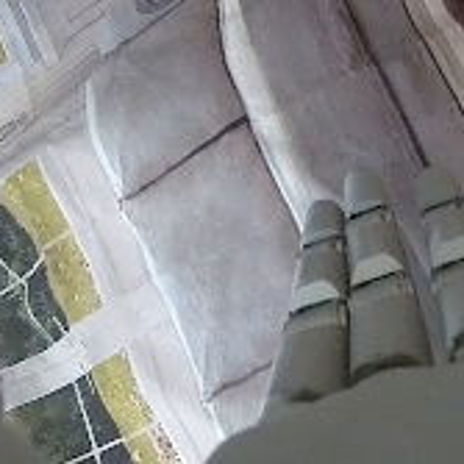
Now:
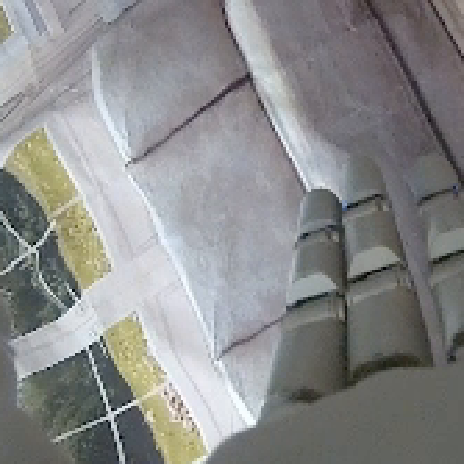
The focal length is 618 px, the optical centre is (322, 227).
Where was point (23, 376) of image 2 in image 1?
[8, 408]
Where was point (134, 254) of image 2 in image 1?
[125, 291]
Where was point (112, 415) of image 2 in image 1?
[98, 451]
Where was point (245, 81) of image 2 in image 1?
[242, 123]
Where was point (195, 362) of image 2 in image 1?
[184, 403]
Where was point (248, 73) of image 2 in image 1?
[245, 115]
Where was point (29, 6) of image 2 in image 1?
[24, 34]
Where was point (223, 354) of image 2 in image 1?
[213, 396]
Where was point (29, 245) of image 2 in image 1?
[17, 276]
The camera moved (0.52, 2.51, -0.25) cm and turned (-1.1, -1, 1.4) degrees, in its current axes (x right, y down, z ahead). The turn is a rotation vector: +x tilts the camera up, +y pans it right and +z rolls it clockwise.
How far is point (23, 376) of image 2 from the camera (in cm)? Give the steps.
Same point in image 1: (8, 408)
Lens distortion: small, but non-square pixels can throw off triangulation
Depth by eye: about 69.0 cm
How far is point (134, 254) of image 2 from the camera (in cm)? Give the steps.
Same point in image 1: (125, 291)
Lens distortion: small, but non-square pixels can throw off triangulation
Depth by eye: about 59.3 cm
